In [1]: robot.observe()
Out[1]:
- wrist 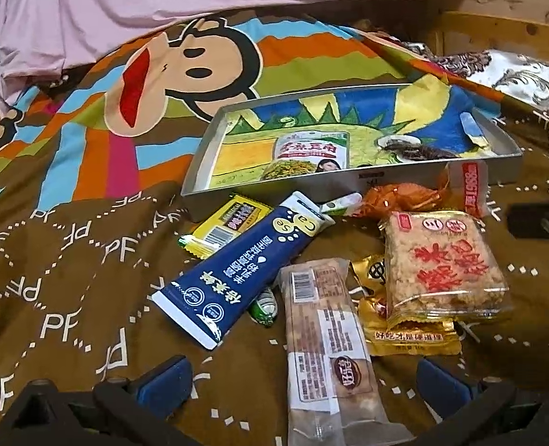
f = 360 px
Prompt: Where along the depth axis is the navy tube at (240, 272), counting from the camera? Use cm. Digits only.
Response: 21.7

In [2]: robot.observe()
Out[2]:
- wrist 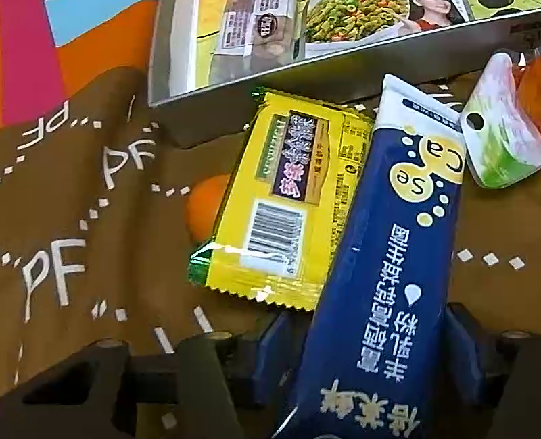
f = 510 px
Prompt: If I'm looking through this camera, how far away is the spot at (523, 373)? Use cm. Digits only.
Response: 7.8

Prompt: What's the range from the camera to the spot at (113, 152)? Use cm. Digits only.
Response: 22.9

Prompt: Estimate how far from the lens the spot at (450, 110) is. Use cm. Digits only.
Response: 19.7

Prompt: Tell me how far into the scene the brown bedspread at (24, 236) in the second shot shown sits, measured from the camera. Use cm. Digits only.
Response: 19.1

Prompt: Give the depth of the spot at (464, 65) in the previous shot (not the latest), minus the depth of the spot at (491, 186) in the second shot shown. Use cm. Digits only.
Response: 38.0

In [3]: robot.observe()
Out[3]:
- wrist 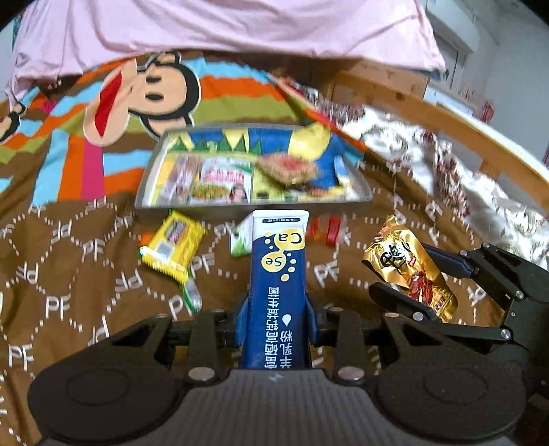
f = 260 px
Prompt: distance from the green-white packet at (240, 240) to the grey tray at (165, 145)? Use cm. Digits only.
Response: 29.3

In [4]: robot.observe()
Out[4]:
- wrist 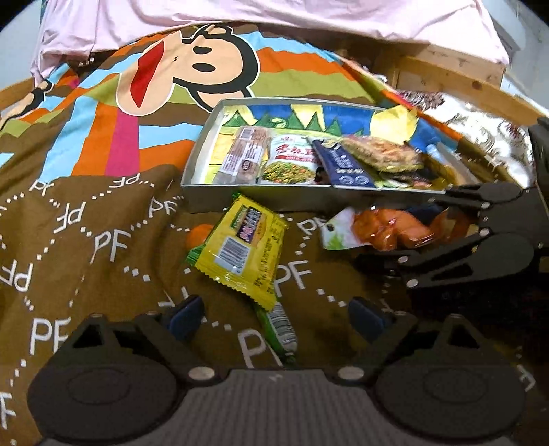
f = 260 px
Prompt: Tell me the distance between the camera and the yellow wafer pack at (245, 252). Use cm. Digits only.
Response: 15.9

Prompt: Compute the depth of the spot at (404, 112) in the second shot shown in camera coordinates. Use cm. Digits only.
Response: 18.3

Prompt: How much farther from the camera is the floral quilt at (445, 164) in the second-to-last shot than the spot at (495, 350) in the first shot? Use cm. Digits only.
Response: 22.7

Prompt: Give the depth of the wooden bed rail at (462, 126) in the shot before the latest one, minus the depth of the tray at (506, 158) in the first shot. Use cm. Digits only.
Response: 12.4

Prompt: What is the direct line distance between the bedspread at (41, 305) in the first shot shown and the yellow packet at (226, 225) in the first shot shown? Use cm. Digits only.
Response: 16.0

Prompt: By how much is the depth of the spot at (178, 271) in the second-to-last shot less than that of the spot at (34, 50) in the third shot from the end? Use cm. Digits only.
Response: 5.7

